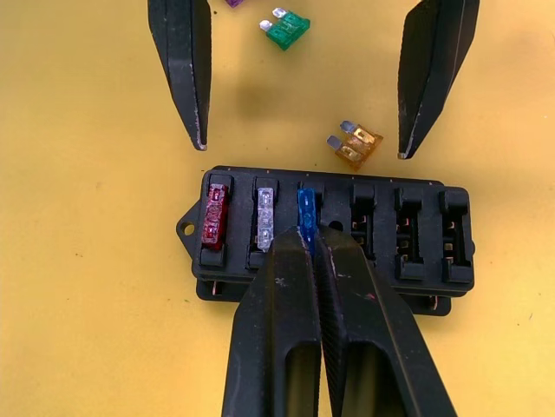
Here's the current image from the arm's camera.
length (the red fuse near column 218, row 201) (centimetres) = 2
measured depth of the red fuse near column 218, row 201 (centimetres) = 10
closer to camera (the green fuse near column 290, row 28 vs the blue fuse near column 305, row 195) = blue fuse
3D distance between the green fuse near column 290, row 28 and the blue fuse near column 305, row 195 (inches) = 4
